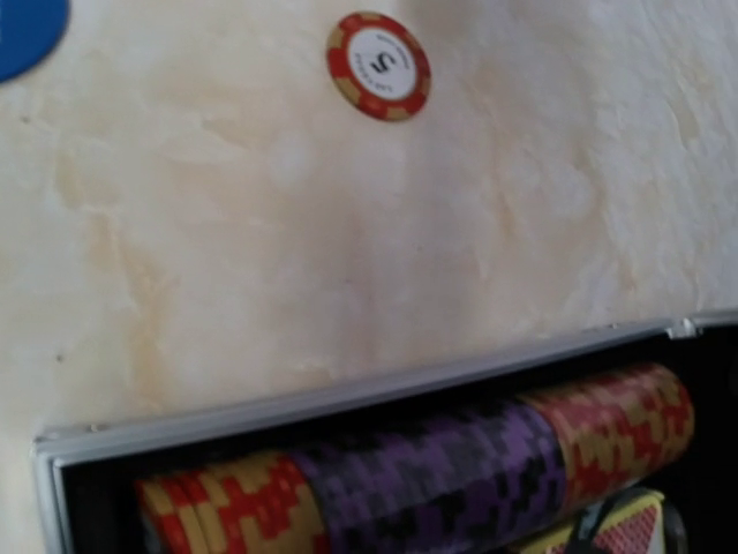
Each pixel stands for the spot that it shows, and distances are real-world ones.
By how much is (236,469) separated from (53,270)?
65 mm

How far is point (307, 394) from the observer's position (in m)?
0.160

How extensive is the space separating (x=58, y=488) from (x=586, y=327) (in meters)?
0.192

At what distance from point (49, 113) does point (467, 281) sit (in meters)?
0.136

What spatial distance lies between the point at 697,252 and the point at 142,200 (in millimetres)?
265

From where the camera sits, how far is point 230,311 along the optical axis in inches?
6.00

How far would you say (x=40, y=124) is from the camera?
13.4 cm

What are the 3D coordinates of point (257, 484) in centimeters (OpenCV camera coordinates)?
(-2.1, 4.1, 11.2)

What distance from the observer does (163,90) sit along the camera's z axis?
0.499 ft

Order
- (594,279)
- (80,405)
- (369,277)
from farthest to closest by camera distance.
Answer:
(594,279) > (369,277) > (80,405)

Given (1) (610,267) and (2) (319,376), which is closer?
(2) (319,376)

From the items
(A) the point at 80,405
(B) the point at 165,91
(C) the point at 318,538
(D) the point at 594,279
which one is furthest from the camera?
(D) the point at 594,279

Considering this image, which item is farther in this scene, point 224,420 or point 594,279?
point 594,279

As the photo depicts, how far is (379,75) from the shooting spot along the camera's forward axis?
19.0 cm

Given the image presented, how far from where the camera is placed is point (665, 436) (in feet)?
0.558

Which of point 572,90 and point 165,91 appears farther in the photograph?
point 572,90

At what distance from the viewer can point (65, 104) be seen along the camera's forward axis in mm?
138

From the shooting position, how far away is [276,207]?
0.538 ft

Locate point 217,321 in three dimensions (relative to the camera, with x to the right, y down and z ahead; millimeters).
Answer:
(-38, 11, 150)

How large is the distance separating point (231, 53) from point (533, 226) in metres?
0.124

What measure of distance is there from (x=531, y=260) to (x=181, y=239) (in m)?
0.126

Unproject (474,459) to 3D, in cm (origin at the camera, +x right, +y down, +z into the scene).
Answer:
(2.6, 4.3, 13.3)

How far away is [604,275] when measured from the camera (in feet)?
0.769
